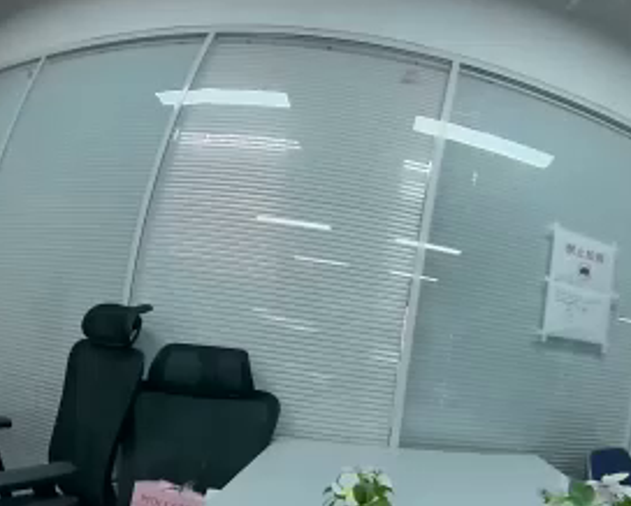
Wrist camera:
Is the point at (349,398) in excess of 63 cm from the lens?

Yes.

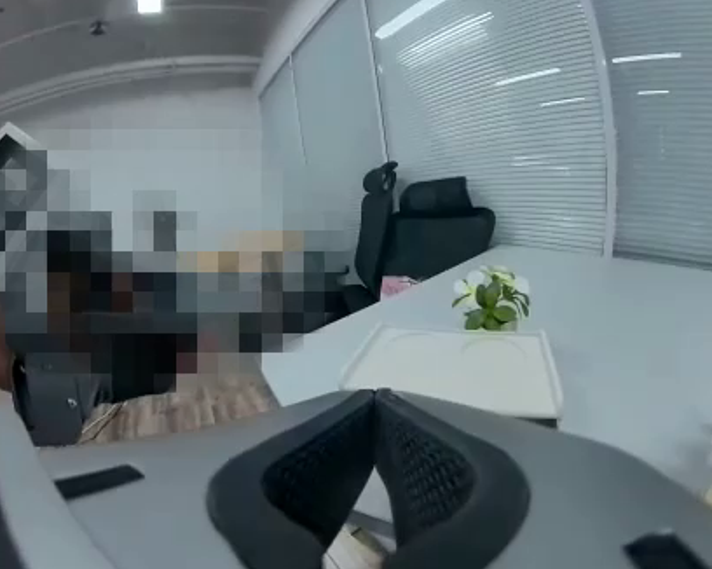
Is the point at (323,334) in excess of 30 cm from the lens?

Yes.

